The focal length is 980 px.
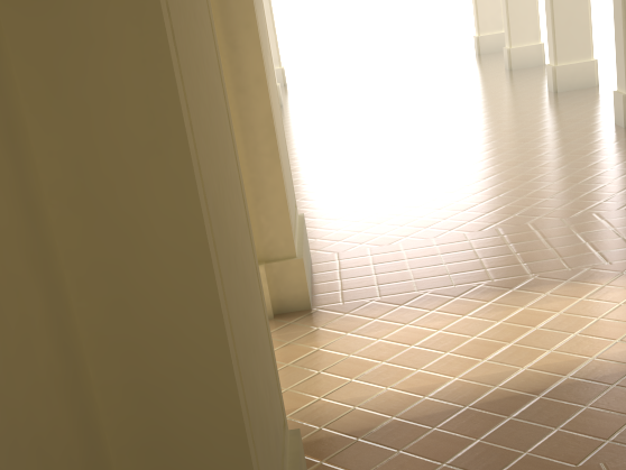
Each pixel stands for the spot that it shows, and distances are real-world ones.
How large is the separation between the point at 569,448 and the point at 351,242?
15.3ft

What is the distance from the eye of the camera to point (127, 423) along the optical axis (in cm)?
313

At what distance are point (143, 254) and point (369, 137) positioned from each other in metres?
12.2

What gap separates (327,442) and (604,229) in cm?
415

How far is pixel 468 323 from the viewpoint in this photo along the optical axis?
271 inches

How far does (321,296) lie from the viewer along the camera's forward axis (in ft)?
26.2

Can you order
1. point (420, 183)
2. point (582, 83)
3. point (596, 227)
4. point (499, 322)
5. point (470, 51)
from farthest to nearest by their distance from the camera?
1. point (470, 51)
2. point (582, 83)
3. point (420, 183)
4. point (596, 227)
5. point (499, 322)

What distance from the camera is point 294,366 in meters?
6.63

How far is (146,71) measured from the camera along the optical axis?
2854 mm

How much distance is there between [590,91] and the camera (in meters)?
15.9

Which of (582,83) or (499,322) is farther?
(582,83)

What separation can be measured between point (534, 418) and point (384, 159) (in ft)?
26.5

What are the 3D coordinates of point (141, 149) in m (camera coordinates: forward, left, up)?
(2.91, 0.50, 0.25)

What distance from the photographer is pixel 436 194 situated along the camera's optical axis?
35.4 feet

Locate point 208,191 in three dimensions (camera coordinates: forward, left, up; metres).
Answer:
(3.16, 0.33, 0.14)

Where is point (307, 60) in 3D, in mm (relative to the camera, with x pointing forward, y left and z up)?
(29867, 147, 5175)

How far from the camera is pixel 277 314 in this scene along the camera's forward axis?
772 centimetres

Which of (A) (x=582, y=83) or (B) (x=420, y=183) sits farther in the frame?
(A) (x=582, y=83)

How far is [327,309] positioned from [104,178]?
4851 mm

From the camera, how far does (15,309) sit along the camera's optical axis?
2.51 metres

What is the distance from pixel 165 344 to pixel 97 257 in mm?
344

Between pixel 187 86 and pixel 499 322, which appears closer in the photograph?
pixel 187 86

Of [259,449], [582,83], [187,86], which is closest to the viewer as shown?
[187,86]
